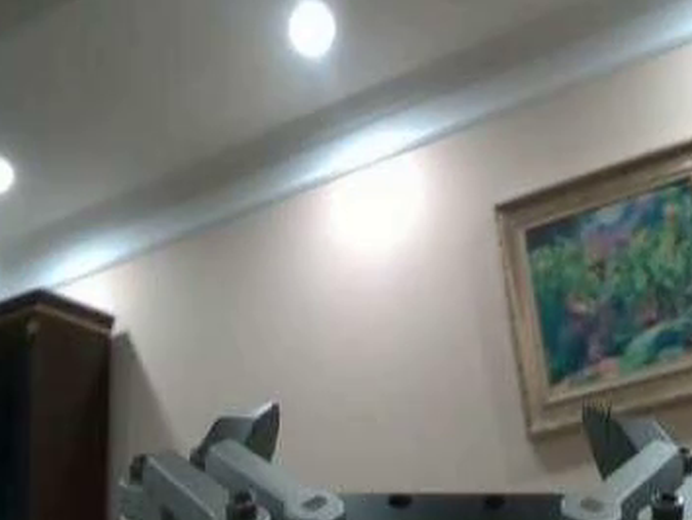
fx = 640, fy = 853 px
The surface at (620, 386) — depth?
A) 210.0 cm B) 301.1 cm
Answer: A
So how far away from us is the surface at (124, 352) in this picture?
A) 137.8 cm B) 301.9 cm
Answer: B
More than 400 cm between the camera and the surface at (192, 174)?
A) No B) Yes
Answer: A
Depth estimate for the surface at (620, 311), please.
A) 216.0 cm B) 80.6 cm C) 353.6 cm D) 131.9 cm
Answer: A
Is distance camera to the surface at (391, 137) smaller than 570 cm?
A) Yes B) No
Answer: A
